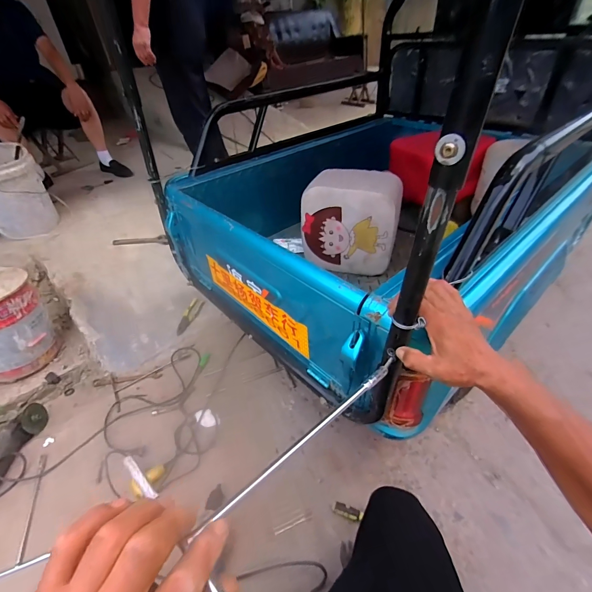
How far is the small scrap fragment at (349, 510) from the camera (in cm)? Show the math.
Endpoints: (332, 506), (362, 518)
Physical size ≈ 8.1 cm
Size in pixels = √((362 - 332)² + (518 - 506)²) = 32 px
Focal length ≈ 320 px
Depth = focal length × physical size / size in pixels = 320 × 8.1 / 32 = 81.0 cm
